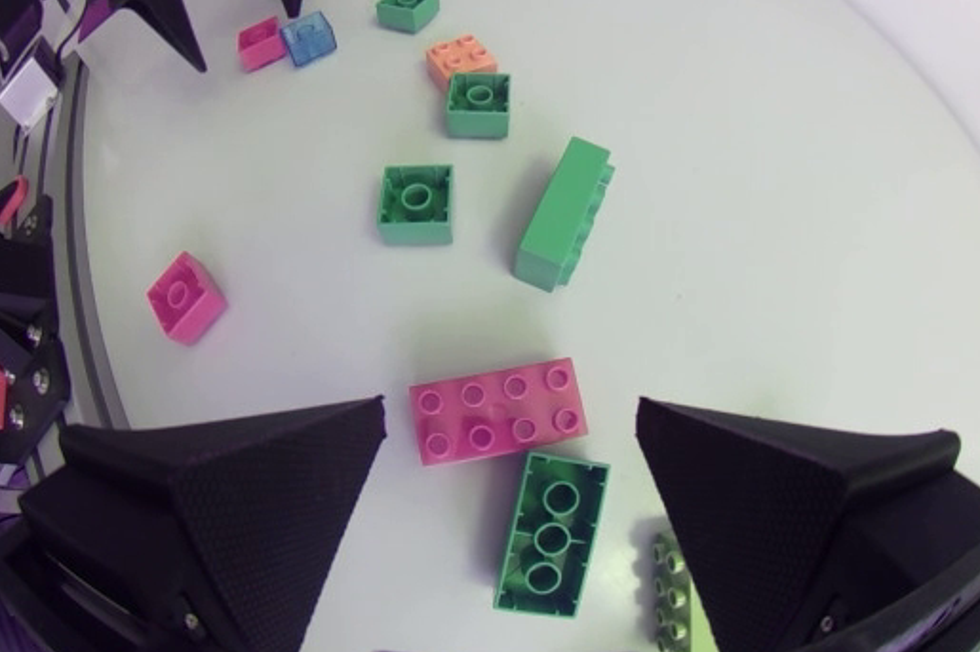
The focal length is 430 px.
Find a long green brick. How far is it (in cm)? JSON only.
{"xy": [566, 211], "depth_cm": 17.1}
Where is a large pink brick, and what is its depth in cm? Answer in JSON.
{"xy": [499, 409], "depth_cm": 15.6}
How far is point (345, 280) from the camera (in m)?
0.19
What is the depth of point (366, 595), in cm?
14.3
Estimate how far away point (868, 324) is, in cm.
20.1
